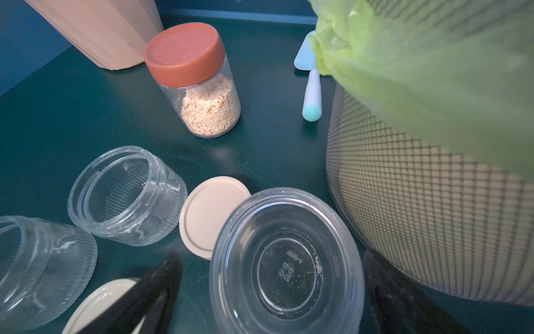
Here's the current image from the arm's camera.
range to the beige lid @ (x=210, y=204) from gripper tips: 0.130 meters.
range to the jar @ (x=186, y=60) from gripper tips: 0.179 meters.
range to the pale blue trowel from gripper tips: 0.328 meters.
